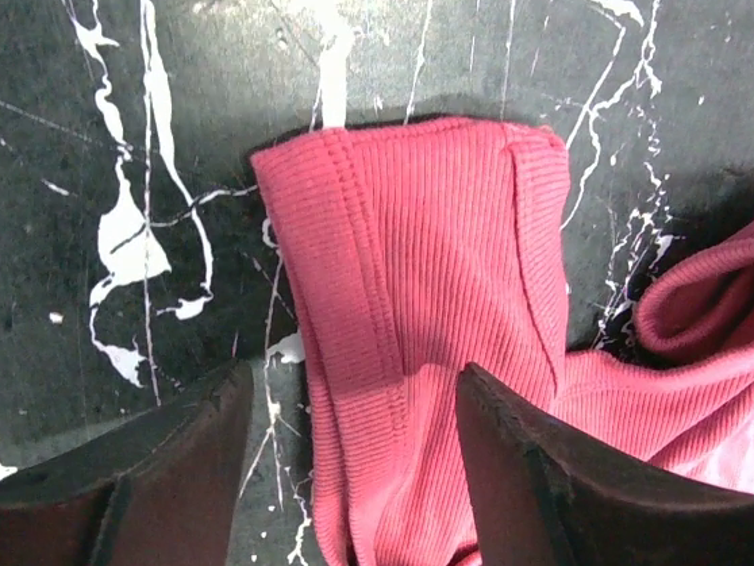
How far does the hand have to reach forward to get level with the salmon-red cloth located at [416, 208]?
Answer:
Roughly 2 centimeters
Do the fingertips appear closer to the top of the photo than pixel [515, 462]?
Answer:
Yes
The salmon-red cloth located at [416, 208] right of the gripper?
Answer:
Yes
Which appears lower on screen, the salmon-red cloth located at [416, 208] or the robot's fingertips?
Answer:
The robot's fingertips
